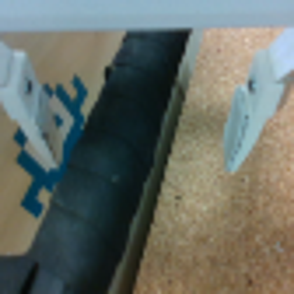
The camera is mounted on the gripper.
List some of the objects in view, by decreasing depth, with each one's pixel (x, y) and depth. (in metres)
1. cork board: [215, 232]; 0.270 m
2. cork board: [57, 57]; 0.218 m
3. black plastic part: [82, 239]; 0.116 m

